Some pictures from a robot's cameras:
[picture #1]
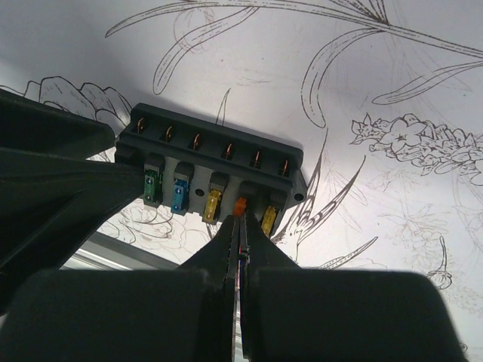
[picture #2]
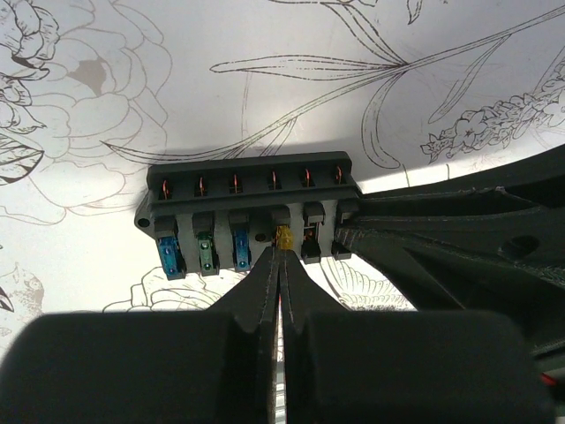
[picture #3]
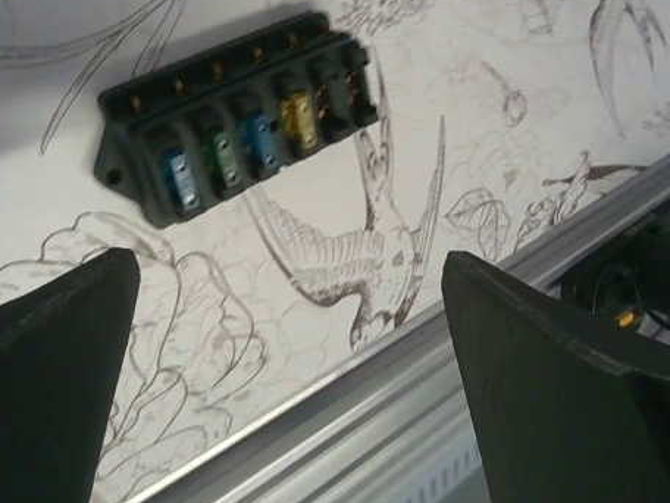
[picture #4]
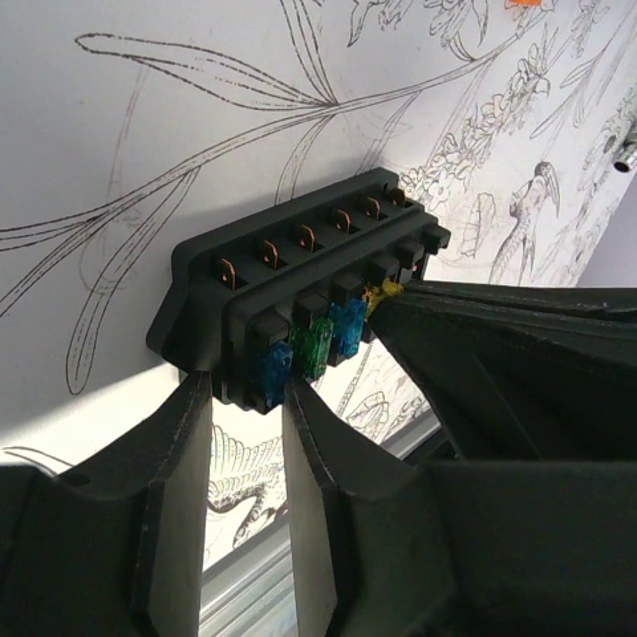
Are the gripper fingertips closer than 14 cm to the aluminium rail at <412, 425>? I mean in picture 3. No
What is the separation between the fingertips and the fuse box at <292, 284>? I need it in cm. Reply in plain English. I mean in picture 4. Straight-line range from the fingertips to the fuse box at <292, 284>: 3 cm.
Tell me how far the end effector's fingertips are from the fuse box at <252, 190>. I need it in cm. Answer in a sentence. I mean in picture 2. The fuse box at <252, 190> sits 3 cm from the gripper's fingertips.
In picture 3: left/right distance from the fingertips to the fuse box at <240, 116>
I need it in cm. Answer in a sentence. The TCP must translate sideways to align with the fuse box at <240, 116>, by 1 cm left.
